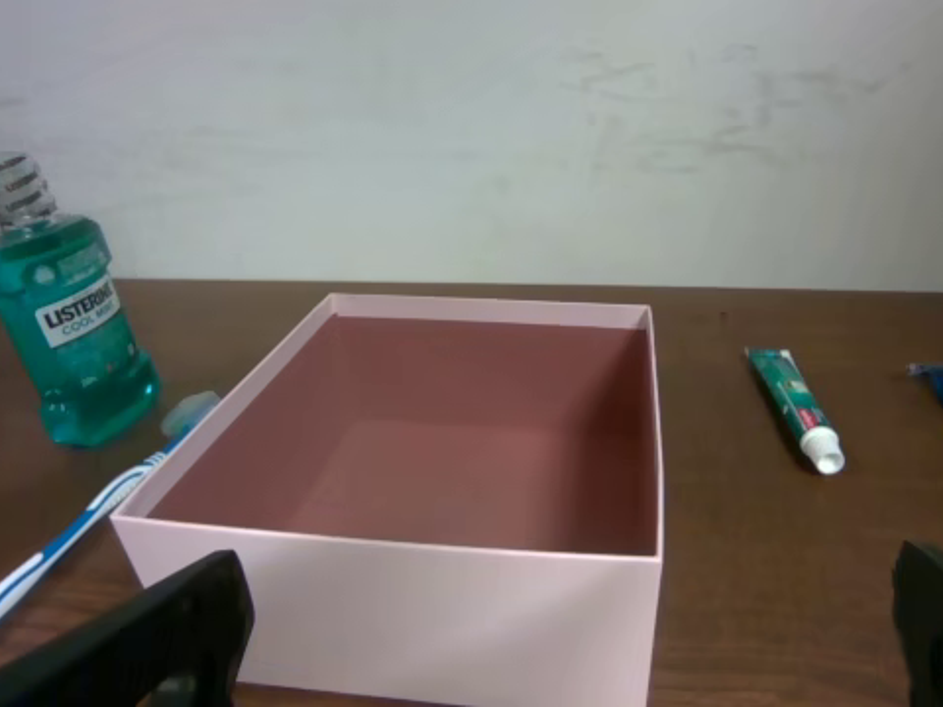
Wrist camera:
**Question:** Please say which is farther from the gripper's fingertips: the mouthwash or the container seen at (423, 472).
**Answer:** The mouthwash.

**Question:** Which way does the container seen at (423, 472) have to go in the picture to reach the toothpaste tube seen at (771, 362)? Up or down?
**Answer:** Up.

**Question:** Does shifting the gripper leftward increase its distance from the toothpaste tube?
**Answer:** Yes.

